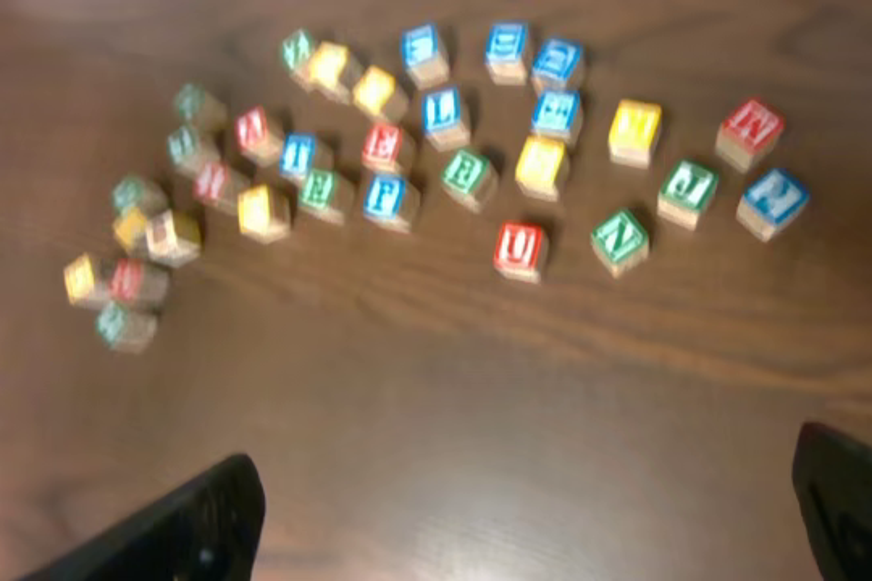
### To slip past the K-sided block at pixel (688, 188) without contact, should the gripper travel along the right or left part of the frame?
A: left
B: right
A

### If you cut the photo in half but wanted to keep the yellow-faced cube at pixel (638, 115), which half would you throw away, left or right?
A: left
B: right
A

